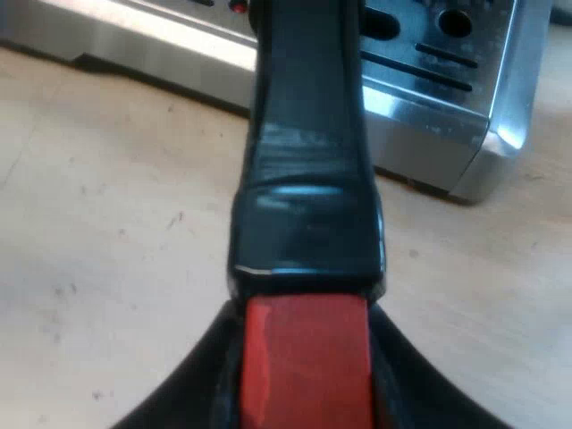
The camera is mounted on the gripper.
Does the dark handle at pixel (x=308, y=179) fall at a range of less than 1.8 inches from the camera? no
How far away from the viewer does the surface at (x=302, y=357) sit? 3.4 inches
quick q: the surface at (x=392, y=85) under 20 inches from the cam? yes
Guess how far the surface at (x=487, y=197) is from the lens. 12.9 inches
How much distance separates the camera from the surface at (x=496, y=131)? 10.9 inches
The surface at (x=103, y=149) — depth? 12.6 inches
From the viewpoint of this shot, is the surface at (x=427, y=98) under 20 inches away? yes
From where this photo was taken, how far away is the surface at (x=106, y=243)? 11.7 inches
